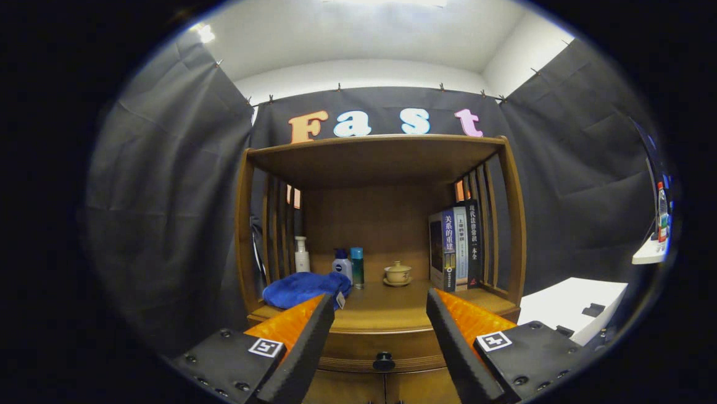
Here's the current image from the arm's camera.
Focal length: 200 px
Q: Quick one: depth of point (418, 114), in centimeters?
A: That's 134.5 centimeters.
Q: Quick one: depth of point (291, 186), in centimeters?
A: That's 64.8 centimeters.
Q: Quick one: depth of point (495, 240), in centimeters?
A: That's 39.2 centimeters.
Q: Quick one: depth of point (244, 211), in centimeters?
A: That's 38.3 centimeters.
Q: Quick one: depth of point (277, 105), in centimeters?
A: That's 150.4 centimeters.
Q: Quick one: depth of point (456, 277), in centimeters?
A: That's 44.7 centimeters.
